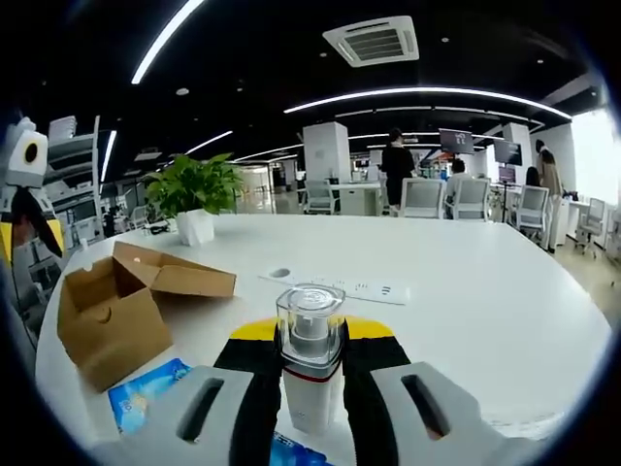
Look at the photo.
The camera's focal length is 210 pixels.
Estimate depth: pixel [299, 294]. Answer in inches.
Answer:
3.7 inches
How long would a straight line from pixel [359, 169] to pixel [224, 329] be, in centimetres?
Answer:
590.4 centimetres
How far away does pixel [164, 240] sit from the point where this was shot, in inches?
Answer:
30.5 inches
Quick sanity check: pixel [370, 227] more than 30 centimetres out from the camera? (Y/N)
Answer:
Y
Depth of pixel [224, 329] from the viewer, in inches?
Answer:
9.6 inches
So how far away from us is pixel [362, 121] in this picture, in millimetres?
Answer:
5264 millimetres
